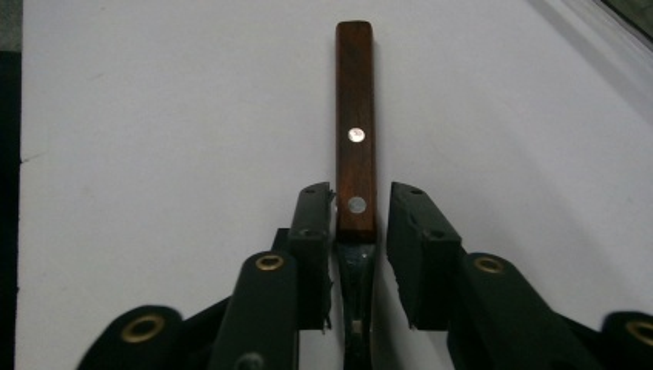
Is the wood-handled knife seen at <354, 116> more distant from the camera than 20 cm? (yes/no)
No.
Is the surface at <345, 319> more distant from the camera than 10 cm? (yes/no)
No.
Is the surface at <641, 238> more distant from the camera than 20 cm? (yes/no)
No.
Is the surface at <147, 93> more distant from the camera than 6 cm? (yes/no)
Yes.
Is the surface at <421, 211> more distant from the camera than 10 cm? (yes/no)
No.
